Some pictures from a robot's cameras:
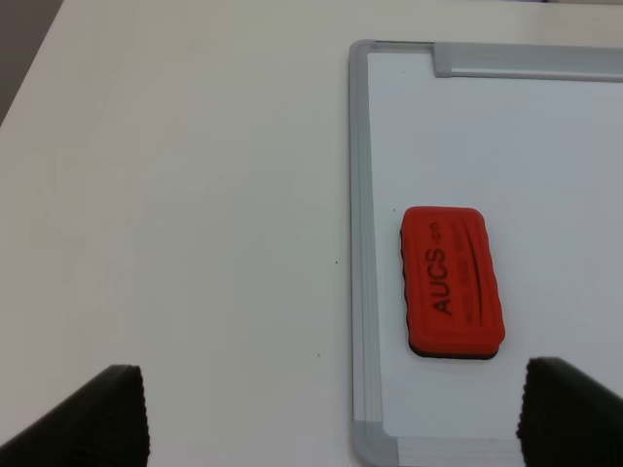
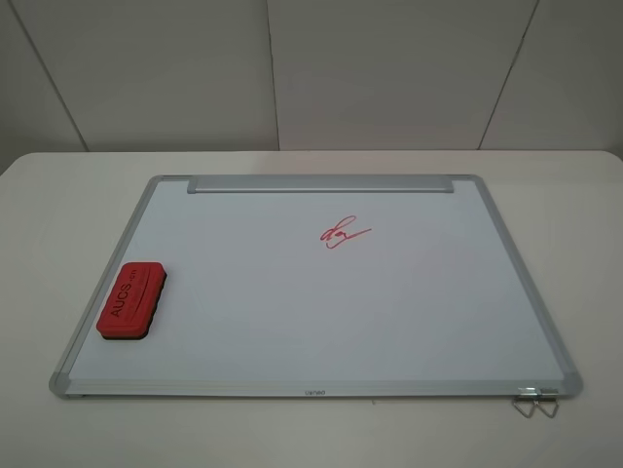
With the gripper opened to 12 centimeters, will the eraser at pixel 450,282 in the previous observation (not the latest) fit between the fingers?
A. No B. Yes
B. Yes
